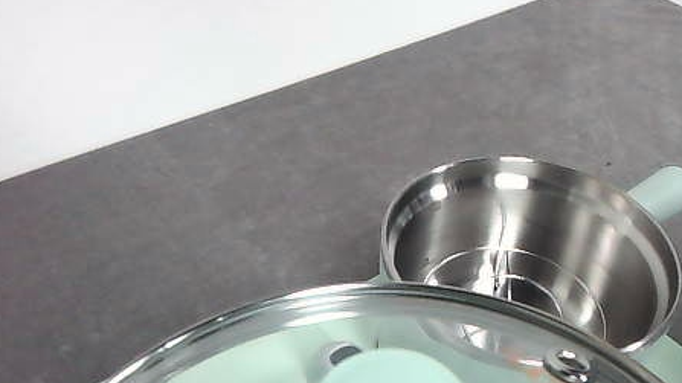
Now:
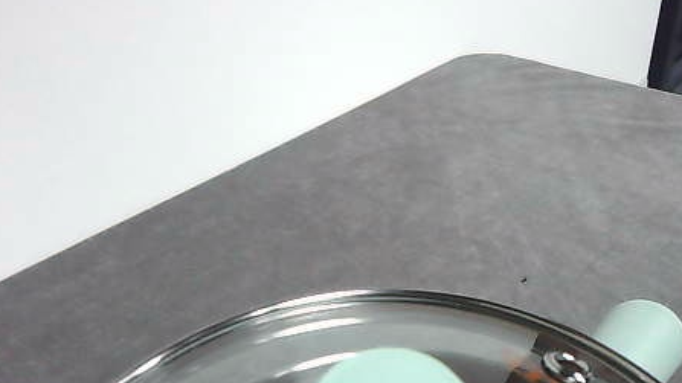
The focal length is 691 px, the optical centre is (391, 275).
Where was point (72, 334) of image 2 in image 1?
[298, 142]
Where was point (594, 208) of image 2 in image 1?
[673, 123]
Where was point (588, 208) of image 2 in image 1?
[669, 123]
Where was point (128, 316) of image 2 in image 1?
[333, 137]
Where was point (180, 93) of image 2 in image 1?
out of view
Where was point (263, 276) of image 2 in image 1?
[423, 128]
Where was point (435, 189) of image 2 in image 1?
[555, 89]
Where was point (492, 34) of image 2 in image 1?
out of view
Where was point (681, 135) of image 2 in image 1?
out of view
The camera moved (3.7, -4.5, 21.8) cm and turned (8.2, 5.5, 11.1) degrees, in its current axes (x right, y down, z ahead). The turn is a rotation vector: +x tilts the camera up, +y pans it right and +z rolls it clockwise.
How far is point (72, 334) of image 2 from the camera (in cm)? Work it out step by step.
In image 1: (298, 142)
Lens distortion: small
Without the rotation = (298, 142) rotated by (-8.2, -5.5, -11.1) degrees = (217, 267)
Parallax in x = 217 - 72 = 145 px
Pixels from centre = 217 - 391 = -174 px
Depth = (focal length * move right - pixels from centre * move ahead) / parallax = (691 * 3.7 - (-174) * 21.8) / 145 = (2556.7 - (-3793.2)) / 145 = 6349.9 / 145 = 43.8 cm
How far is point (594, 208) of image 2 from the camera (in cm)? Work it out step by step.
In image 1: (673, 123)
Lens distortion: small
Without the rotation = (673, 123) rotated by (-8.2, -5.5, -11.1) degrees = (570, 185)
Parallax in x = 570 - 594 = -24 px
Pixels from centre = 570 - 391 = 179 px
Depth = (focal length * move right - pixels from centre * move ahead) / parallax = (691 * 3.7 - 179 * 21.8) / (-24) = (2556.7 - 3902.2) / (-24) = -1345.5 / (-24) = 56.1 cm
